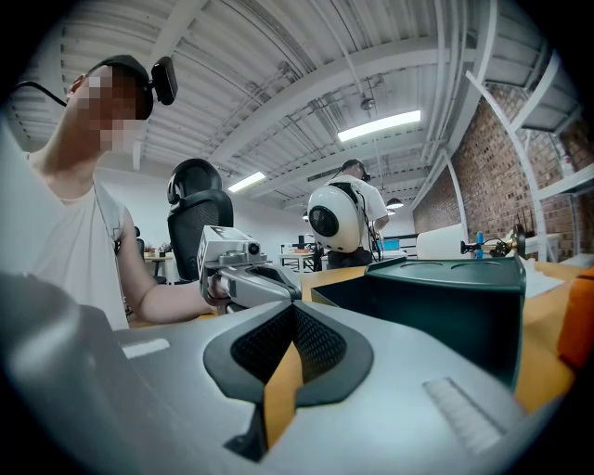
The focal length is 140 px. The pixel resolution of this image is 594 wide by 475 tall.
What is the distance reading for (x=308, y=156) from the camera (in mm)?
3346

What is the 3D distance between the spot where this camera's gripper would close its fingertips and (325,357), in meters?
0.051

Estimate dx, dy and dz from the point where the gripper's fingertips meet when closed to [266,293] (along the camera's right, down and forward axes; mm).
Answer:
(-25, 11, 35)

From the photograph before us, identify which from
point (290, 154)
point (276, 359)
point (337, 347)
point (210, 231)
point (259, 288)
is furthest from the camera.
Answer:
point (290, 154)

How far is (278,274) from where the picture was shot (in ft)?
0.623

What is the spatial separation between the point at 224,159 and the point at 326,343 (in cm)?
346.7

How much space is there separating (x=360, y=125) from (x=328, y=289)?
7.848 ft

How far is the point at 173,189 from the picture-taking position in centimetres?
46.3

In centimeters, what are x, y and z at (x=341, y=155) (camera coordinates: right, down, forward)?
(111.3, -198.5, 317.6)

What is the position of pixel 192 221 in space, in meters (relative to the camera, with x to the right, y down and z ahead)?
(-0.465, -0.057, 0.539)

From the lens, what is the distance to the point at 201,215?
50.4cm

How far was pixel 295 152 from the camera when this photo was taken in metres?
3.201

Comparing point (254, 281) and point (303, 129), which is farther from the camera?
point (303, 129)

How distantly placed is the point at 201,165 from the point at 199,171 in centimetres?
3.0

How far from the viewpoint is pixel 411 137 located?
7.364 ft

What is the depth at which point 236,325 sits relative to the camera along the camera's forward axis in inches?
2.68

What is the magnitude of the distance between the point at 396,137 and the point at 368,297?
3837 mm

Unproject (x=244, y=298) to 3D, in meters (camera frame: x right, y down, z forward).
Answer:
(-0.064, 0.079, 0.157)

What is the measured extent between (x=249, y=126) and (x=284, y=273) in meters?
2.763

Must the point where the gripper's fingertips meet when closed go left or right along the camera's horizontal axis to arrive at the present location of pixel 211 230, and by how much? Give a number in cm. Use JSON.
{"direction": "left", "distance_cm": 15.0}

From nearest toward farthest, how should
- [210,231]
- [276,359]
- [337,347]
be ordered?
[337,347] → [276,359] → [210,231]

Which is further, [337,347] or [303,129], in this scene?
[303,129]

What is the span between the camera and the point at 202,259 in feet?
0.647

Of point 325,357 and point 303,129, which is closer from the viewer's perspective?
point 325,357

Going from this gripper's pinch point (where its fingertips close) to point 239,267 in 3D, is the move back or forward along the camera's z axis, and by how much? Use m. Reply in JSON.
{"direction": "forward", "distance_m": 0.095}

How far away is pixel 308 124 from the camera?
2.354 m

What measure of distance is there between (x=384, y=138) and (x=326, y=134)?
1.407 metres
